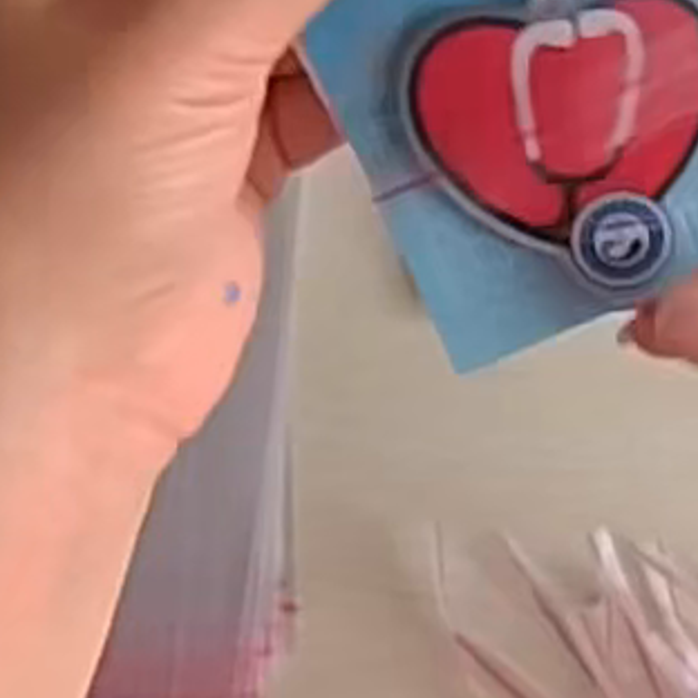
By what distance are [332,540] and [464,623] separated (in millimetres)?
39

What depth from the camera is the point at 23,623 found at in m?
0.250

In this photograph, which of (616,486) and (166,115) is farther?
(616,486)

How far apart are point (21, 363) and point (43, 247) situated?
0.055 feet

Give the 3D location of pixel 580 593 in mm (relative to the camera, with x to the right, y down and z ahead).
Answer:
(57, 60, 388)

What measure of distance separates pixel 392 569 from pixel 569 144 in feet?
0.543

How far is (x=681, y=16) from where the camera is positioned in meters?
0.246

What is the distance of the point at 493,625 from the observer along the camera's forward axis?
384mm

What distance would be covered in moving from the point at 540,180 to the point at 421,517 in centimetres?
15.5

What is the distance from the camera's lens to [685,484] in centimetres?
39.5

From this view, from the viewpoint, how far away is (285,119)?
280 mm

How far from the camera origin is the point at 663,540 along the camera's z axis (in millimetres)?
391

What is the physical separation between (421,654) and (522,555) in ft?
0.112

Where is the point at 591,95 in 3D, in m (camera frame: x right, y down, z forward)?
(0.040, -0.042, 0.252)

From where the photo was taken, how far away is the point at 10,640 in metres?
0.250

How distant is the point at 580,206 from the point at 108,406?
84 millimetres

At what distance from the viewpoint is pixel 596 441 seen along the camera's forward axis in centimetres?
40.2

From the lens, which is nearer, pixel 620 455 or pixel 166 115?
pixel 166 115

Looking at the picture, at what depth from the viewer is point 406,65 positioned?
252mm

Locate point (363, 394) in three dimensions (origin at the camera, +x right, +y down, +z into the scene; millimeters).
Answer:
(4, 12, 405)
